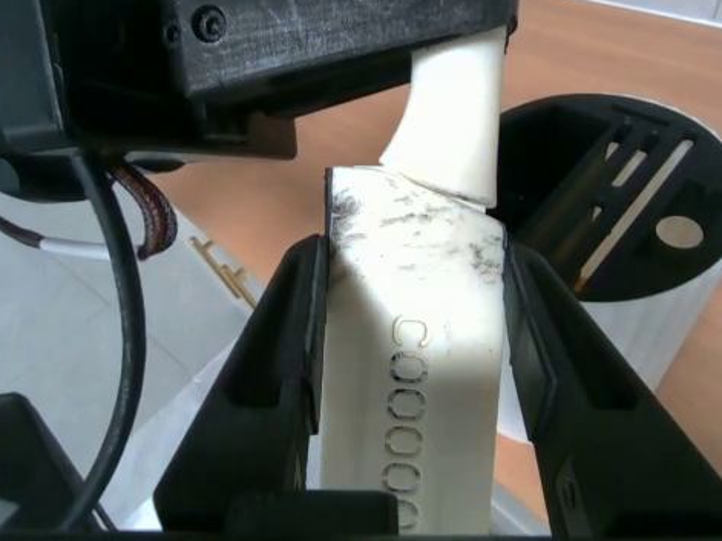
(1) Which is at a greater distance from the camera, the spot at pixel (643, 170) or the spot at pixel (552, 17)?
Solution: The spot at pixel (552, 17)
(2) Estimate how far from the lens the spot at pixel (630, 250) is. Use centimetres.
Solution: 23.6 cm
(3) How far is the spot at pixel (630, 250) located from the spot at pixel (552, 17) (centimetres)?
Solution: 66.7 cm
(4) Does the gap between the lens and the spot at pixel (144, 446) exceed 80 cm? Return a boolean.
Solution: True
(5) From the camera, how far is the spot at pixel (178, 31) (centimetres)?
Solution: 13.0 cm
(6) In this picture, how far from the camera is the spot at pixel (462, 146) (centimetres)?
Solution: 12.6 cm
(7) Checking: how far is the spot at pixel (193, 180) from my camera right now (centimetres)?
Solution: 70.1 cm
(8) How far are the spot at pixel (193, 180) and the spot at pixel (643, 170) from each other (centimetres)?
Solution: 59.0 cm
